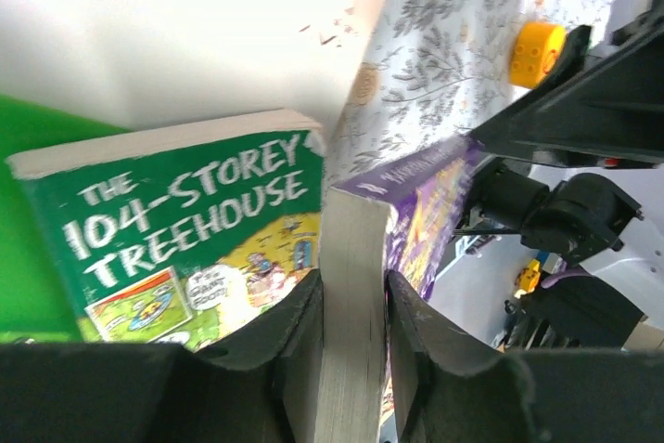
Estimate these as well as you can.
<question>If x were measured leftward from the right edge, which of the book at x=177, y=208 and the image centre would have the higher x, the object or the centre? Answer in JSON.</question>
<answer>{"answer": "the object"}</answer>
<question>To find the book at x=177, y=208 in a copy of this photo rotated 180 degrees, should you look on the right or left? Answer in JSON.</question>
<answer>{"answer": "right"}</answer>
